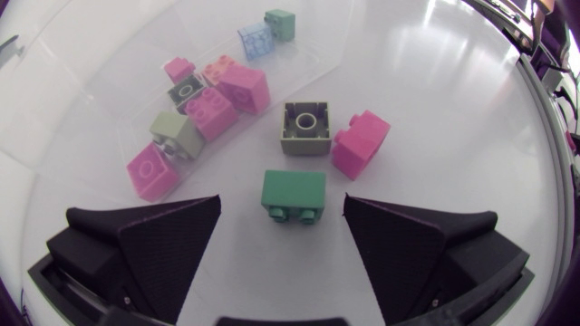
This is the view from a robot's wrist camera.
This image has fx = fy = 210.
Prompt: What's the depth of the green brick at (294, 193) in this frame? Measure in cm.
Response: 9.8

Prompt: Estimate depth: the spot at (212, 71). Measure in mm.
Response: 166

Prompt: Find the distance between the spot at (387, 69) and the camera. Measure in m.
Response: 0.179

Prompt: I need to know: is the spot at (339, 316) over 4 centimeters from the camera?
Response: Yes.

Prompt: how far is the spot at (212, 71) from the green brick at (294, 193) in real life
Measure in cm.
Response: 13.1

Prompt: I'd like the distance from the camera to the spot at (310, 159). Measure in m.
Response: 0.141

